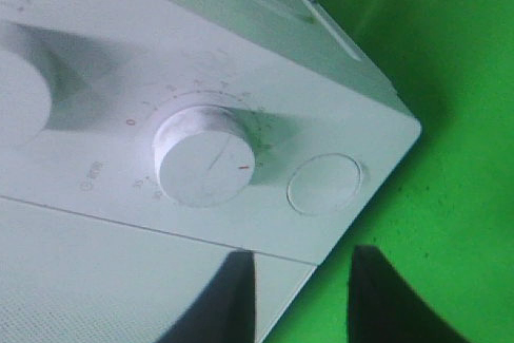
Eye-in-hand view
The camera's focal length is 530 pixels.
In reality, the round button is 0.03 meters wide.
